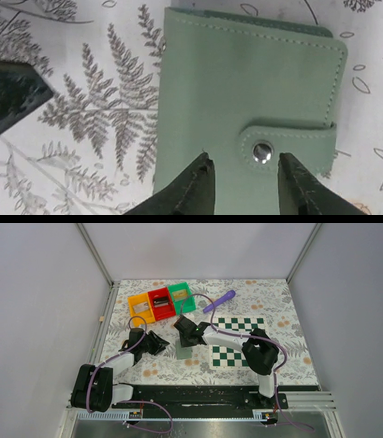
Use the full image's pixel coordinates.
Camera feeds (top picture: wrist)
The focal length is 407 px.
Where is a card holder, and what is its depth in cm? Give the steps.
Location: (245, 90)
Endpoints: (158, 116), (335, 139)
Size in the image = √((335 − 158)² + (139 − 116)²) = 178 px
Actual size ≈ 8.1 cm
Depth = focal length × actual size ÷ size in the image = 407 × 8.1 ÷ 178 = 18.5 cm
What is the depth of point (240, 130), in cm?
18.0
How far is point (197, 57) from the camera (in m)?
0.172
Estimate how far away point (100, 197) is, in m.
0.228
